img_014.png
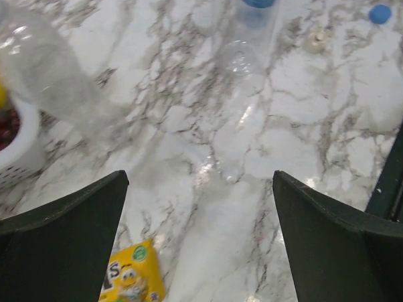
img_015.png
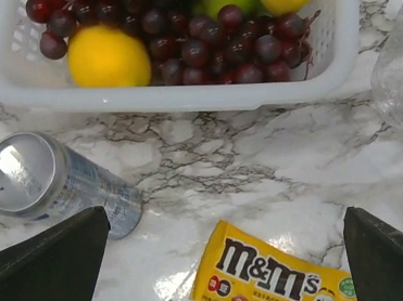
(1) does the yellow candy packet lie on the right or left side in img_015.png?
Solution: Right
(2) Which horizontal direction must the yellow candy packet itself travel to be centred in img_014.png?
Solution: Right
